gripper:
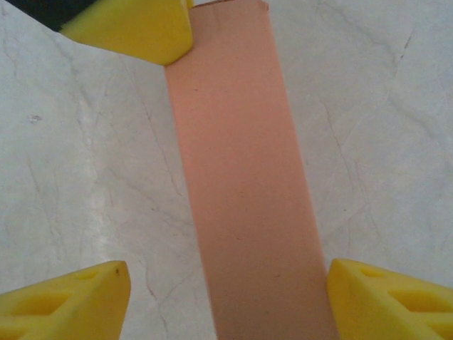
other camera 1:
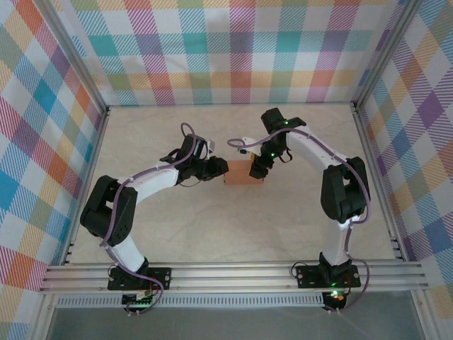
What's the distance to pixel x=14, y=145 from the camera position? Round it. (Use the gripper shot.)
21 cm.
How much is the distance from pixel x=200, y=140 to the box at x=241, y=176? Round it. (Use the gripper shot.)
2 cm.
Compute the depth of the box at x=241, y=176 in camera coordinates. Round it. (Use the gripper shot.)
10 cm.
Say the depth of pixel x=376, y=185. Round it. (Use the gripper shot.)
19 cm.
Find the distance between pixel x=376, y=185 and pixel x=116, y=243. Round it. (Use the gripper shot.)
19 cm.
